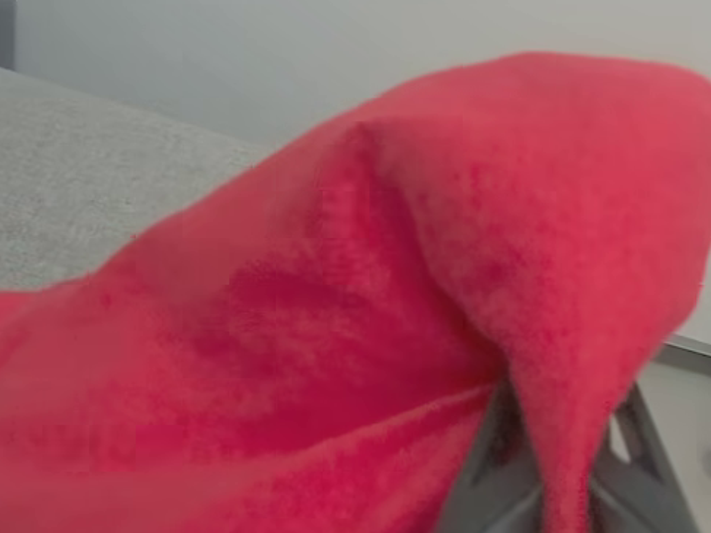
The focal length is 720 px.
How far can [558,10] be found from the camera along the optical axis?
582 mm

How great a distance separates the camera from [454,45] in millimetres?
612

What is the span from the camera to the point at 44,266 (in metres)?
0.301

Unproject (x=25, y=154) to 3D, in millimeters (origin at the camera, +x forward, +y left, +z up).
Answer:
(345, 132, 46)

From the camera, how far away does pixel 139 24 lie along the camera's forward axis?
63.3 cm

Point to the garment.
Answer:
(281, 409)

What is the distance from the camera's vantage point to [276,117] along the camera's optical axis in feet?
2.214

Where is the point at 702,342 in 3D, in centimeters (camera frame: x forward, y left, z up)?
(83.1, -43.0, -9.4)

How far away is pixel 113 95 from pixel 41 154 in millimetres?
345

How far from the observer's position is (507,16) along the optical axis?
0.591m

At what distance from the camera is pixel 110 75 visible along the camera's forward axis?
66.4cm

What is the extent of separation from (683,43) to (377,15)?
26.1 centimetres

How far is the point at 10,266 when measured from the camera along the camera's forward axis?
29.7 cm
